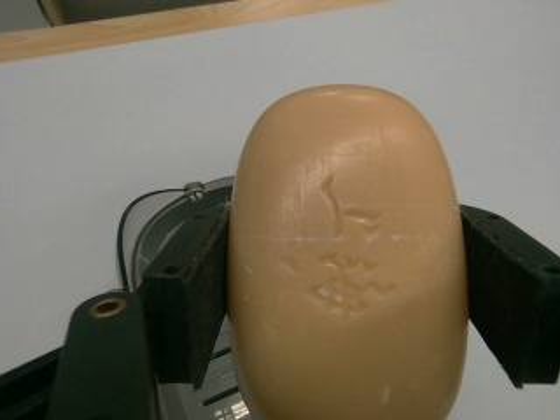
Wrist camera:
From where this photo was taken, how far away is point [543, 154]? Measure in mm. 288 millimeters.
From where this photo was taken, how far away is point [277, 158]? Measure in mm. 82 millimeters.
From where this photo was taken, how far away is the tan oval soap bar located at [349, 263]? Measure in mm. 75 millimeters.
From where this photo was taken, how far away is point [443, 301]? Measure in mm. 75 millimeters.
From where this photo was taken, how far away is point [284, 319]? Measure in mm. 74 millimeters.
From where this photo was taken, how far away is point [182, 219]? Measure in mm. 197 millimeters.
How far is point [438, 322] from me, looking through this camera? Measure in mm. 74 millimeters.
